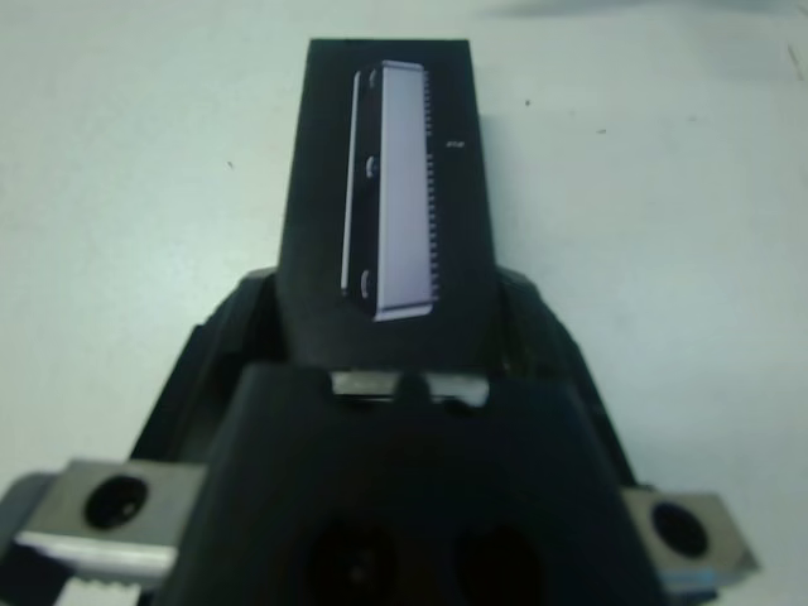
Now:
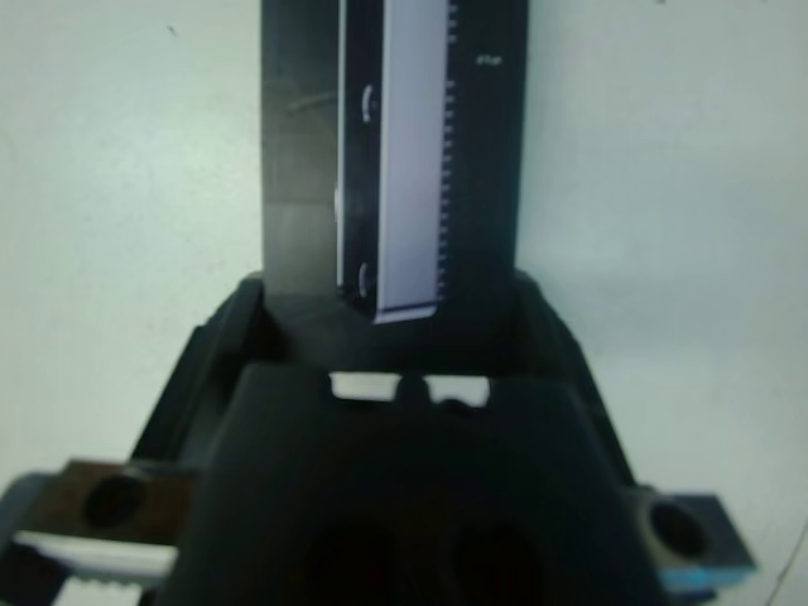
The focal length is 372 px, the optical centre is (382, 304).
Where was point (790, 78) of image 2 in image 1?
[733, 187]
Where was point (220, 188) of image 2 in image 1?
hidden
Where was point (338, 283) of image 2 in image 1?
moved
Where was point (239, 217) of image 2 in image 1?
hidden
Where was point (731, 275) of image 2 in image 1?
[723, 359]
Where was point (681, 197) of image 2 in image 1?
[652, 288]
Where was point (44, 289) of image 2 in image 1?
[89, 372]
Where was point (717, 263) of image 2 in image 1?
[705, 347]
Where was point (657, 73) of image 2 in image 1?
[607, 194]
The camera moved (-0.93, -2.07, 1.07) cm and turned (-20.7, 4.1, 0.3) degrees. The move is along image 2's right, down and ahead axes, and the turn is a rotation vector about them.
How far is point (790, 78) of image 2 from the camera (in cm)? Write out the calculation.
Same point in image 1: (733, 187)
Lens distortion: too large to triangulate
Depth by eye: about 11.8 cm
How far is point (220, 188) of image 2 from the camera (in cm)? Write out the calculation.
Same point in image 1: hidden, so can't triangulate
Depth by eye: about 12.8 cm
